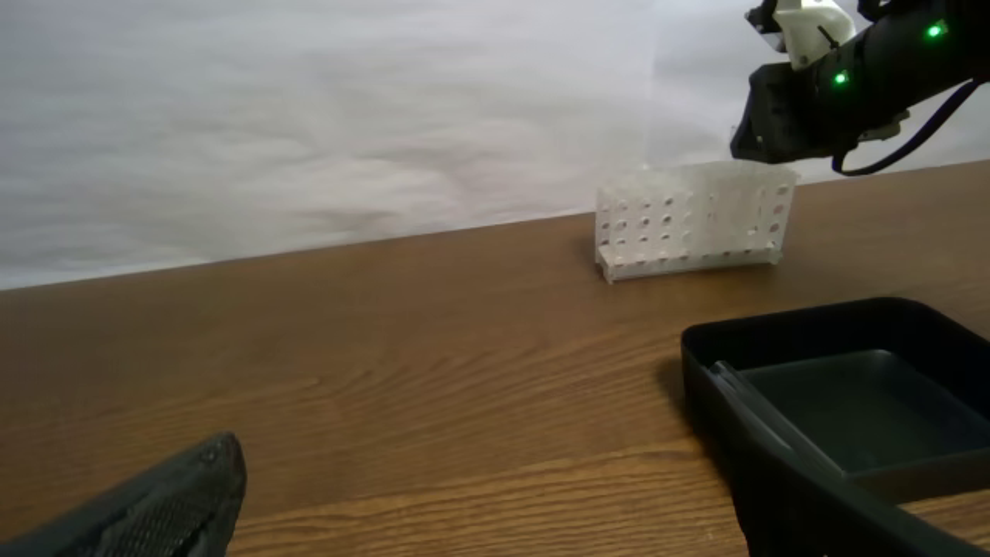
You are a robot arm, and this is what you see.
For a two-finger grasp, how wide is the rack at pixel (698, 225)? 10.3 cm
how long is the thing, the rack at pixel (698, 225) Estimated 18.7 cm.
